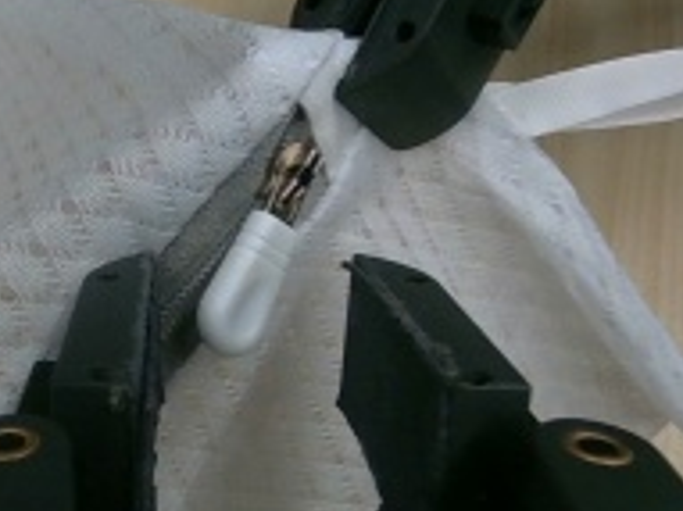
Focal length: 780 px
Which is farther from the spot the photo was taken from, point (134, 427) or point (516, 298)? Answer in a sentence. -> I think point (516, 298).
The white loop strap near (641, 87) from point (516, 5), distance? Answer in a sentence. -> That's roughly 4.2 centimeters.
How far off is point (663, 316) from point (652, 509)? Tell me briefly. -> Estimated: 14.1 centimeters.
